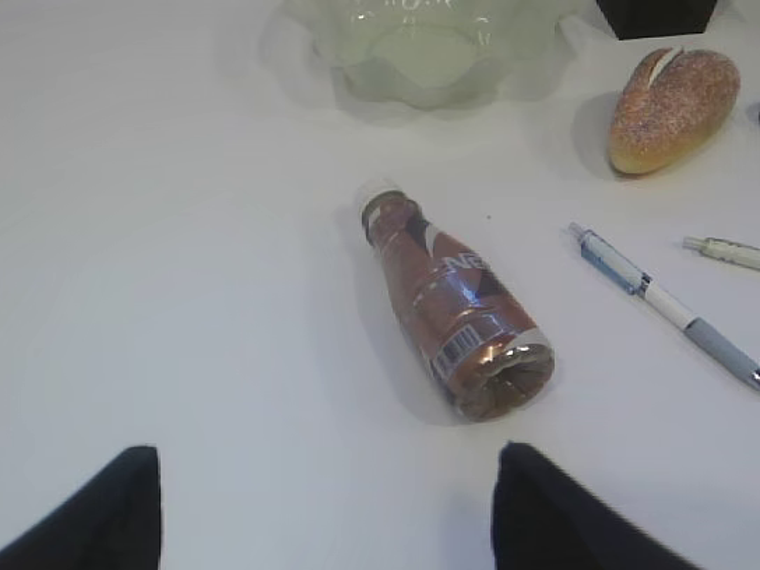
required TCP move to reach the bread at pixel (672, 111) - 21.7 centimetres to the right; 3.5 centimetres up; 34.5 centimetres forward.
the blue-grip pen at pixel (662, 299) approach-axis distance ahead of gripper - 27.1 centimetres.
jaw tip to the coffee bottle at pixel (453, 309) distance - 23.1 centimetres.
the blue-grip pen at pixel (662, 299) left or right of hand - Right.
